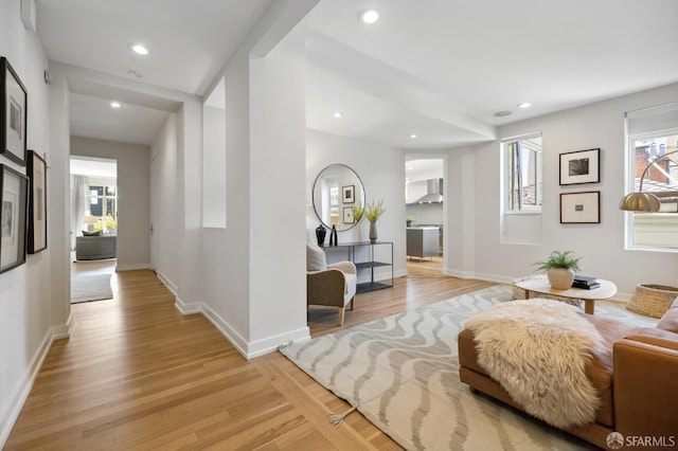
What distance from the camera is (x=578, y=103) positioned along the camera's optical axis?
4.10m

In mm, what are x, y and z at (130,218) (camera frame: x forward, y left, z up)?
(6547, 4562, 151)

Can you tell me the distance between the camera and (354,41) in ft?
8.88

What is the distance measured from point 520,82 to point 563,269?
7.21 feet

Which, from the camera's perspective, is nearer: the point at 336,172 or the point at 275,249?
the point at 275,249

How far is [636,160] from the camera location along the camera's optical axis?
3881 millimetres

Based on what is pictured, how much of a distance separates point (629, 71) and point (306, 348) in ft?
14.5

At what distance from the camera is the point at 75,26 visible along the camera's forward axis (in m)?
2.27

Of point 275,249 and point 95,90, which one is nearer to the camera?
point 275,249

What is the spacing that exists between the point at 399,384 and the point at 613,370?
109 cm

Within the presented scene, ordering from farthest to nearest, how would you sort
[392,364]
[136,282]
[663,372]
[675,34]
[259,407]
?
[136,282] → [675,34] → [392,364] → [259,407] → [663,372]

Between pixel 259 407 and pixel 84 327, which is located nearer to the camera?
pixel 259 407

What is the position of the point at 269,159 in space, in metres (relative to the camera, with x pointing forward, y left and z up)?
(2.42, 0.56, 0.54)

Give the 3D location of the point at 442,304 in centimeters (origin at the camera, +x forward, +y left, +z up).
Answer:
(374, -129, -99)

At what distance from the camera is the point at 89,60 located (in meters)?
2.72

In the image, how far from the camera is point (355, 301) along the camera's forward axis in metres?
3.94

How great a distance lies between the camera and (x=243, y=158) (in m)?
2.44

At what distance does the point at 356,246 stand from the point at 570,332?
3537 mm

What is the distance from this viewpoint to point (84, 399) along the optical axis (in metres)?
1.80

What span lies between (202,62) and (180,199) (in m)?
1.55

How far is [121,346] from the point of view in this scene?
2.55 m

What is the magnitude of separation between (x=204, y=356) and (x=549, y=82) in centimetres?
459

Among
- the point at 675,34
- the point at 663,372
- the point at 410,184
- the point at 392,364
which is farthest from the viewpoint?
the point at 410,184
